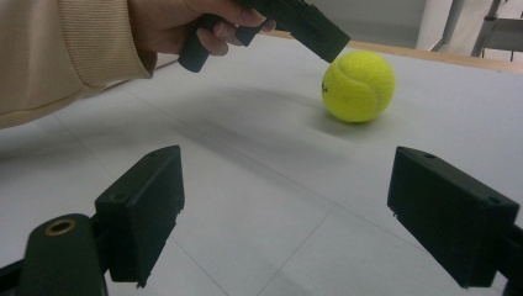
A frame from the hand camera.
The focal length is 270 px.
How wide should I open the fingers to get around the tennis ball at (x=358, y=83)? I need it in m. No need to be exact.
It's about 0.06m across.

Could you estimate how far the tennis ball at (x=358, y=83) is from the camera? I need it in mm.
227mm or so.

